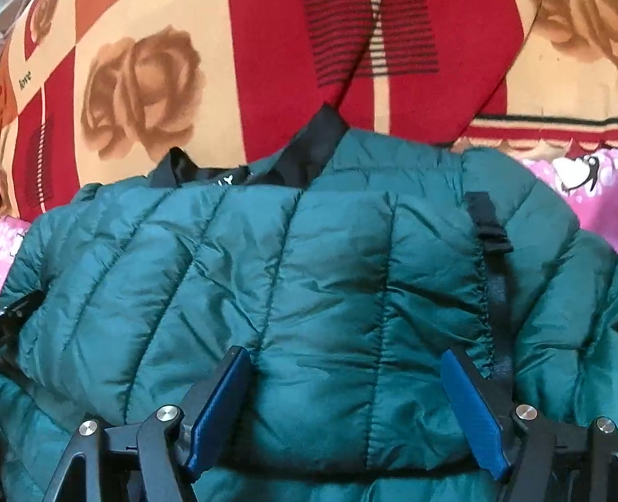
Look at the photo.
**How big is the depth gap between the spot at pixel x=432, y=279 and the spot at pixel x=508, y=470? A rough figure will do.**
7 cm.

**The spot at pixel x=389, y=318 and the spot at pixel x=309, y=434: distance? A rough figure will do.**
6 cm.

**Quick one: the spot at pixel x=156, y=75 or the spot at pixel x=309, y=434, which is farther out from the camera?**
The spot at pixel x=156, y=75.

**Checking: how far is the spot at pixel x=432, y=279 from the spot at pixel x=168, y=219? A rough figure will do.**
14 cm.

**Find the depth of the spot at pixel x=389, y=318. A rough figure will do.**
12 cm.

